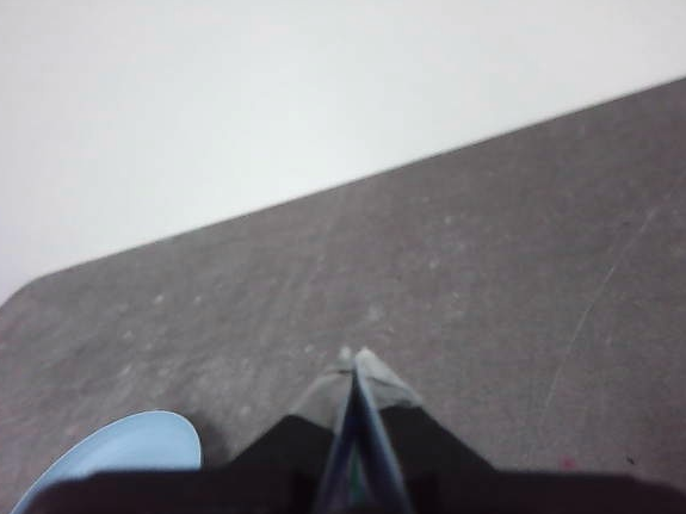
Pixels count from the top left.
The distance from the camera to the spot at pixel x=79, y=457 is 524 millimetres.
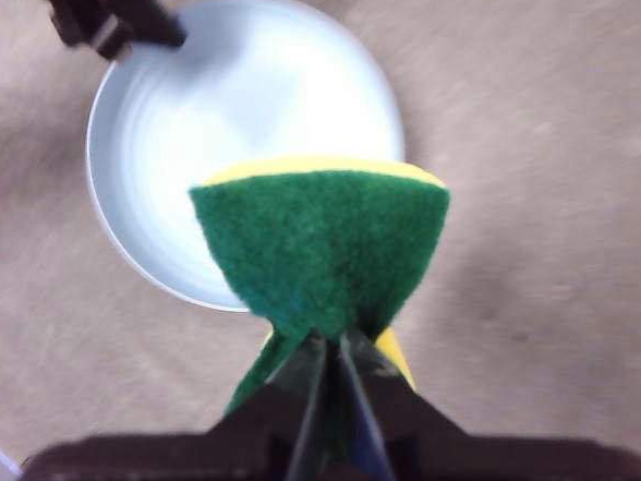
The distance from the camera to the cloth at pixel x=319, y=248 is 129 millimetres.
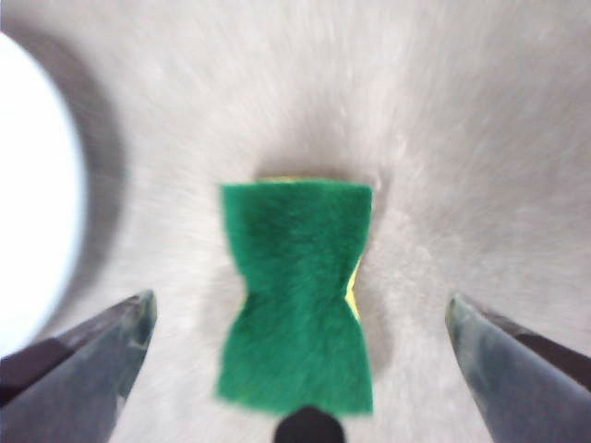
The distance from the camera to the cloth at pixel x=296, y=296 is 173 millimetres.
